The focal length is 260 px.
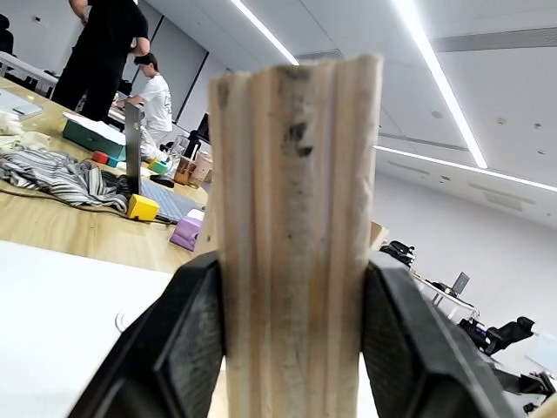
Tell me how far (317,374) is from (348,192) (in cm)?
5.6

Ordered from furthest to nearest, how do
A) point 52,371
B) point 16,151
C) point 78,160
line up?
point 78,160
point 16,151
point 52,371

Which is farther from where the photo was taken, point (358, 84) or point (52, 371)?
point (52, 371)

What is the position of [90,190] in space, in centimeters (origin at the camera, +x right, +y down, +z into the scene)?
(-41.2, -8.1, 55.9)

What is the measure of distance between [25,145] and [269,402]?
30.00 inches

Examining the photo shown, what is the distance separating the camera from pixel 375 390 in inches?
2.72

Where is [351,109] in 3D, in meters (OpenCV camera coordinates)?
(0.017, -0.031, 0.068)

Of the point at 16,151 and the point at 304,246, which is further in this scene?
the point at 16,151

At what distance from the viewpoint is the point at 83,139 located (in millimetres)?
851

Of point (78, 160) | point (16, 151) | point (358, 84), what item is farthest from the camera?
point (78, 160)

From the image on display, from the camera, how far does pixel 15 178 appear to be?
458mm

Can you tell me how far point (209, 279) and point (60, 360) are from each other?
0.244 metres

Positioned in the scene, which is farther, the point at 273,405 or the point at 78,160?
the point at 78,160

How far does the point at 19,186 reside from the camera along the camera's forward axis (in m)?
0.451

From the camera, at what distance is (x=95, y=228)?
1.535 ft

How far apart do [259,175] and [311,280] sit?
0.033m

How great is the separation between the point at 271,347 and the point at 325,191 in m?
0.050

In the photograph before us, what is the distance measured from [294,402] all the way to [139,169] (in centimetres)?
69.5

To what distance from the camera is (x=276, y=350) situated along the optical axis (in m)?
0.081

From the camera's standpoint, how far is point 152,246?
1.693ft

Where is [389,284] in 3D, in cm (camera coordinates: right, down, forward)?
(2.6, 1.4, 6.6)

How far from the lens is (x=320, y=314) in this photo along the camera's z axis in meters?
0.077

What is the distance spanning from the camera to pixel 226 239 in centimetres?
7.7
